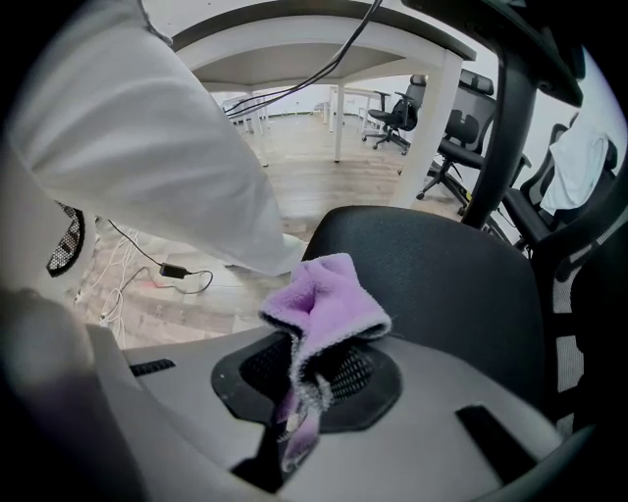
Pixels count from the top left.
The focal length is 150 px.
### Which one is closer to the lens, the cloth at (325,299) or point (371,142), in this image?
When the cloth at (325,299) and point (371,142) are compared by distance to the camera, the closer is the cloth at (325,299).

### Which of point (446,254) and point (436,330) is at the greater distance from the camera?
When point (446,254) and point (436,330) are compared by camera distance, the farther is point (446,254).

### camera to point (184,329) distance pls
Point (184,329) lies at roughly 46 centimetres from the camera.

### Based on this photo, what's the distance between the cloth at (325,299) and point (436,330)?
The actual distance between the cloth at (325,299) and point (436,330) is close to 10 centimetres.

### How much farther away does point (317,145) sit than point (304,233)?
Point (317,145) is farther from the camera than point (304,233) by 85 centimetres.

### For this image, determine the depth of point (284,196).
Relative to the camera, point (284,196) sits at a depth of 99 centimetres.

